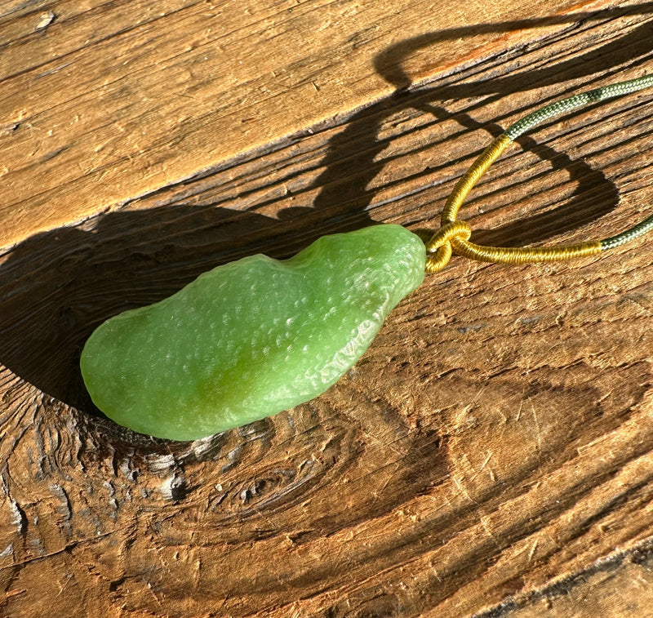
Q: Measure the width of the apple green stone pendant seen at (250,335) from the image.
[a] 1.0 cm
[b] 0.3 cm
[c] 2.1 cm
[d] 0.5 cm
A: [c] 2.1 cm
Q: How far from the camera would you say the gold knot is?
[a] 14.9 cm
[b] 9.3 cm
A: [a] 14.9 cm
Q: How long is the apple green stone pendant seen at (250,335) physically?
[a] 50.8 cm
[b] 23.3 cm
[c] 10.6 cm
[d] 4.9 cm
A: [d] 4.9 cm
